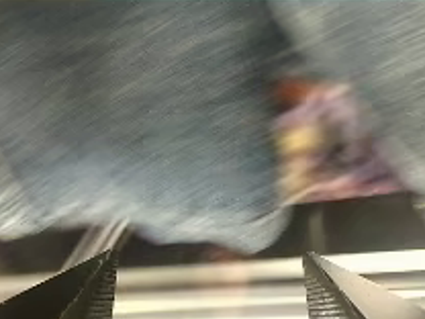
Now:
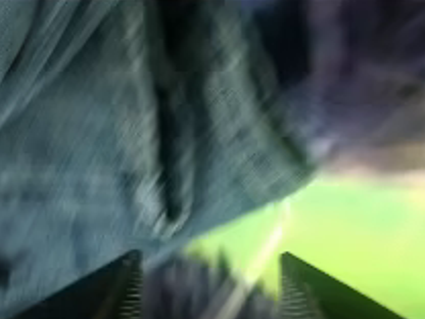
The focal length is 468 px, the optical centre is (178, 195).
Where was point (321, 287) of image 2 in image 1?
on the gripper
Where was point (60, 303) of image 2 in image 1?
on the gripper
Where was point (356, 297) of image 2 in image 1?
on the gripper
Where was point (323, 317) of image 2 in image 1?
on the gripper
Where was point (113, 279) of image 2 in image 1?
on the gripper
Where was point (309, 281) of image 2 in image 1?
on the gripper
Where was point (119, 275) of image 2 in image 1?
on the gripper
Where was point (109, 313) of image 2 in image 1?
on the gripper
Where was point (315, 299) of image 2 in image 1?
on the gripper
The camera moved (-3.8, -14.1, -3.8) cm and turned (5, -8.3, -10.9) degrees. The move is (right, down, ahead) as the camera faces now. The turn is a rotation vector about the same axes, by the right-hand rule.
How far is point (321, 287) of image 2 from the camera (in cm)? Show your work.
Same point in image 1: it moves with the camera, so can't triangulate
Depth ≈ 13.4 cm
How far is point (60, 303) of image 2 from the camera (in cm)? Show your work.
Same point in image 1: it moves with the camera, so can't triangulate
Depth ≈ 11.7 cm
